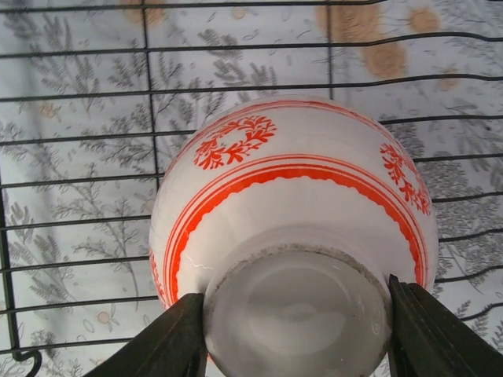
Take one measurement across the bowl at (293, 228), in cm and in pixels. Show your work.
True size ≈ 9.6 cm
Edges: (149, 237), (437, 237)
Size in the image = 437 - 149 = 288 px
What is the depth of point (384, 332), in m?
0.08
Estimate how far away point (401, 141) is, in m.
0.25
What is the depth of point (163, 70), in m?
0.23
